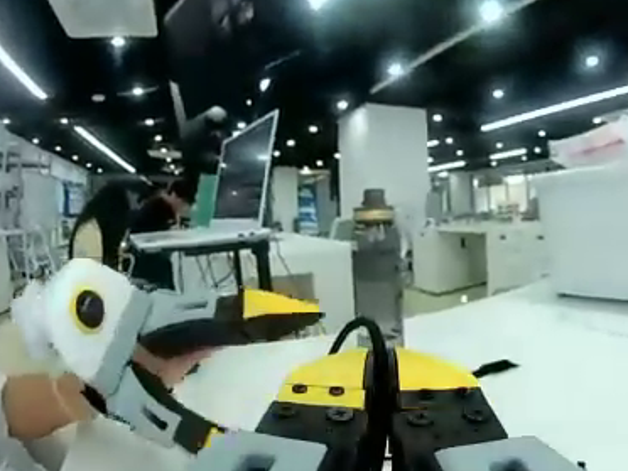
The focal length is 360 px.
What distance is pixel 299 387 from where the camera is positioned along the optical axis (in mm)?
86

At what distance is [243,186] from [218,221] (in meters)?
0.145

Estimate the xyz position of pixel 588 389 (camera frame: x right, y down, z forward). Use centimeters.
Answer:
(28.5, 18.9, 28.2)

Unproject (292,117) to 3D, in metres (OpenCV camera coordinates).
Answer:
(-0.380, -1.876, 5.520)

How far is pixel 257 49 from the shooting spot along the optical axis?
0.730m

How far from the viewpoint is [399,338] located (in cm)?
51.0

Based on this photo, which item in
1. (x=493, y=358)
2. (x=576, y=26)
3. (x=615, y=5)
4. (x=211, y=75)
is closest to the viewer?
(x=493, y=358)

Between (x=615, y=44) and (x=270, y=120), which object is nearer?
(x=270, y=120)

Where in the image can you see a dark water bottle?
(377, 245)

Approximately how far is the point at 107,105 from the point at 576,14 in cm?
651.9

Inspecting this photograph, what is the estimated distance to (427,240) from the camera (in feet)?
12.406

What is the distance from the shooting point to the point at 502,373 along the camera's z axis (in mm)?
385

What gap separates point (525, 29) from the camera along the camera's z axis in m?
2.873

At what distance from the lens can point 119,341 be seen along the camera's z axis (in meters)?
0.201

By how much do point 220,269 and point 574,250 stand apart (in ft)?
5.611

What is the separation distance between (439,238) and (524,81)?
2.729 m

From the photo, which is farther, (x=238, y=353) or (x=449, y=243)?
(x=449, y=243)

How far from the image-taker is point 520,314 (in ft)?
1.969

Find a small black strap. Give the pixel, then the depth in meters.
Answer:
(495,367), 0.406 meters
